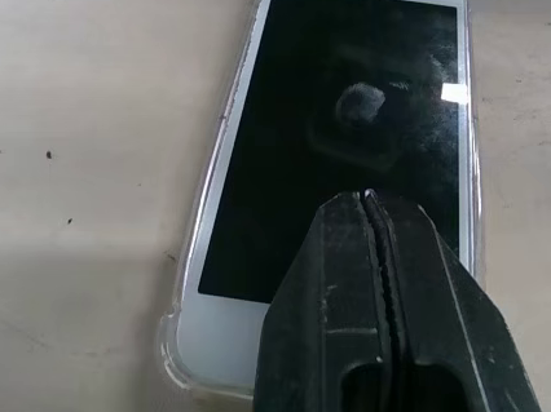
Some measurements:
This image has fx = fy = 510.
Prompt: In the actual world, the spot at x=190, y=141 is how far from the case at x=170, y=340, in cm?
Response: Approximately 4.7 cm.

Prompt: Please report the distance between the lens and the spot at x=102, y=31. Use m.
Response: Approximately 0.141 m.

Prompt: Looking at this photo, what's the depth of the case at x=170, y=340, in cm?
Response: Approximately 9.8 cm.

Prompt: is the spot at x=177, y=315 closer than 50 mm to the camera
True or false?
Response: False.

